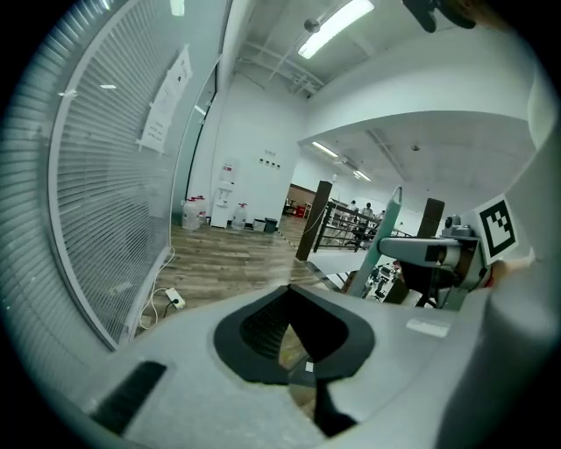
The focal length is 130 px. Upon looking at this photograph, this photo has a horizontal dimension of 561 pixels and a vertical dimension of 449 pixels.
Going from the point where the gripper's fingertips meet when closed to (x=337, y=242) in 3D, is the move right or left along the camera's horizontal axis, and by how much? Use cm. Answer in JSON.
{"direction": "right", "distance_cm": 128.4}

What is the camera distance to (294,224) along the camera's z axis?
4672 millimetres

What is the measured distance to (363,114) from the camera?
1.283 m

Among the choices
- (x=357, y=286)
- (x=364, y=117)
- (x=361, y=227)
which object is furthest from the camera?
(x=361, y=227)

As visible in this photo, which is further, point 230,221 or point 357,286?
point 230,221

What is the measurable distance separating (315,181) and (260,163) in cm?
364.4

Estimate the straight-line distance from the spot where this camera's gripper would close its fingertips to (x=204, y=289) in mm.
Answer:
1243

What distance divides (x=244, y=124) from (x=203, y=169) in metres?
1.163

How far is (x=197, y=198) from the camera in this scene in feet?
6.648

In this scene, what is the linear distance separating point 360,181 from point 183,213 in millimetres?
7413

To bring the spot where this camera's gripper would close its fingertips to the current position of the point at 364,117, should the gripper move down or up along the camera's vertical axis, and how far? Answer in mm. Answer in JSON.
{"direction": "up", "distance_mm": 1377}

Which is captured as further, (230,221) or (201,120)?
(230,221)

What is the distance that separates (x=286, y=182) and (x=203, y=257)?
2.273 metres

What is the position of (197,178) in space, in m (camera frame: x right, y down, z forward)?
(-1.578, -0.791, 2.087)

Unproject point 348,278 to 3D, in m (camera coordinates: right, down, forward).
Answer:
(1.710, 1.520, 3.199)

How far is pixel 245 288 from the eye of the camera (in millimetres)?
1169

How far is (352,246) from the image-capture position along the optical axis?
3154 mm

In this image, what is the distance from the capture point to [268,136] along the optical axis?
2442 mm

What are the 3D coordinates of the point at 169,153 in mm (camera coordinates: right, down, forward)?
(-967, -573, 831)

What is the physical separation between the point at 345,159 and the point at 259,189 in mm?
3915

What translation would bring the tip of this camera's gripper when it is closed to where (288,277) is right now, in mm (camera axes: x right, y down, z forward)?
(43, 634, 1449)

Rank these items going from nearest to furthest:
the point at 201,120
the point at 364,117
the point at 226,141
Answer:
the point at 364,117 → the point at 201,120 → the point at 226,141

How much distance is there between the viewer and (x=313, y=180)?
5.588 m

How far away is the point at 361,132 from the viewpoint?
126.54 inches

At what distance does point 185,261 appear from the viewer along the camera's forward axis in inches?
47.23

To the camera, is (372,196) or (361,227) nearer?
(361,227)

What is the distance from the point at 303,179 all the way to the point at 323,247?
3.641 metres
